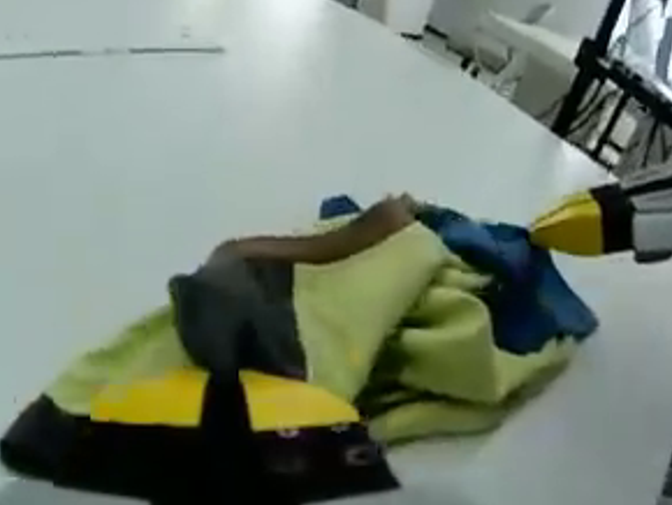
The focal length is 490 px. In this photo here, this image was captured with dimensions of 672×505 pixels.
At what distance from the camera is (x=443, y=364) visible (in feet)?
0.693

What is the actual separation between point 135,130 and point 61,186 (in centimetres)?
8.9

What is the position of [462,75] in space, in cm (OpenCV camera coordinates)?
(22.0, -28.1, 76.1)

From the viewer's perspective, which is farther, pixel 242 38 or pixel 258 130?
pixel 242 38

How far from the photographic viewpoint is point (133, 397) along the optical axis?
9.9 centimetres

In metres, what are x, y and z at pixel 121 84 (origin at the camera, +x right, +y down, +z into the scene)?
(-0.180, -0.142, 0.371)

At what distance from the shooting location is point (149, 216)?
0.872 feet

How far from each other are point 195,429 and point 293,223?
224mm

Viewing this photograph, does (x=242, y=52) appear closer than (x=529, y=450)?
No

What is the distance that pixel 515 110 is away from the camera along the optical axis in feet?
2.345

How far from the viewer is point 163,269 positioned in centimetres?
24.1

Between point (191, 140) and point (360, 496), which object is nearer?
point (360, 496)

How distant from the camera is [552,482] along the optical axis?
221 mm

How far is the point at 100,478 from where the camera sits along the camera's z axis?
2.84 inches

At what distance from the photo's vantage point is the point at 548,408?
261 mm

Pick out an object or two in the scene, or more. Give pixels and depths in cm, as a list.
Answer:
- garment (353,320): 19.9 cm

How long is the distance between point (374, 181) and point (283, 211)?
10.1 centimetres

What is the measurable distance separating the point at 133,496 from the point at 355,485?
37 millimetres
